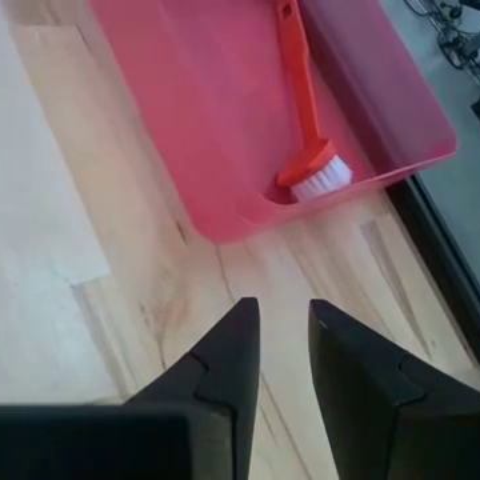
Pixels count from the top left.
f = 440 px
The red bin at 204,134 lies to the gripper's left.
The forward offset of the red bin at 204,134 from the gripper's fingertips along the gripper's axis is 12.3 cm.
